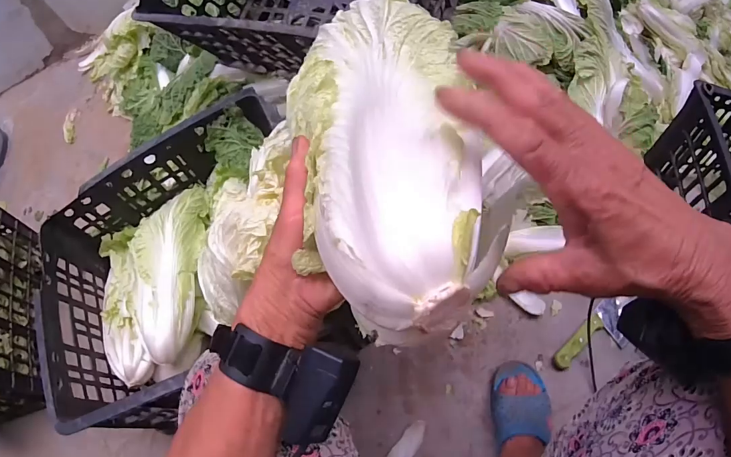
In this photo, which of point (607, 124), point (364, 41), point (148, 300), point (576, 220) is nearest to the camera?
point (576, 220)

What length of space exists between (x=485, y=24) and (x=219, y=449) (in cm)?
71.5

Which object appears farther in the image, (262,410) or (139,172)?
(139,172)

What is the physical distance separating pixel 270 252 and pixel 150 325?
37.2 cm

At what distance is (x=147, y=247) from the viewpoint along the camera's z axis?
0.562 m

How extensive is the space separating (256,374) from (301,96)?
0.197 metres

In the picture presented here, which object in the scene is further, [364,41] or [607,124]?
[607,124]

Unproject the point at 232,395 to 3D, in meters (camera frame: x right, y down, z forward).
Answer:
(-0.085, 0.107, 0.240)

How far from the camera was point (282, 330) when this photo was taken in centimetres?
25.9

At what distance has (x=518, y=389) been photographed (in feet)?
1.792

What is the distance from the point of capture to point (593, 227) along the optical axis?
6.62 inches

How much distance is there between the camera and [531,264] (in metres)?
0.204

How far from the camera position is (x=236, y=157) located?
1.693 ft

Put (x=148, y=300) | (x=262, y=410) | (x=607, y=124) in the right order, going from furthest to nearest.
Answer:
1. (x=607, y=124)
2. (x=148, y=300)
3. (x=262, y=410)

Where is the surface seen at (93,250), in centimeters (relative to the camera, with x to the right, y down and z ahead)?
(-47.3, 2.5, 60.6)

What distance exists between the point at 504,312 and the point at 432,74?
1.578ft

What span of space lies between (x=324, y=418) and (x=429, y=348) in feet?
1.335

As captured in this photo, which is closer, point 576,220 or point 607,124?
point 576,220

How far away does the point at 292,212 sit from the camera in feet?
0.849

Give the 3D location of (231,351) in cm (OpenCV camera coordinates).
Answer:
(-8.7, 7.9, 25.0)

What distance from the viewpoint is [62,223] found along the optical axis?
1.720ft

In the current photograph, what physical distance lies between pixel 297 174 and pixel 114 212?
0.483 meters

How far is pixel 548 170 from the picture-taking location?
0.166 metres
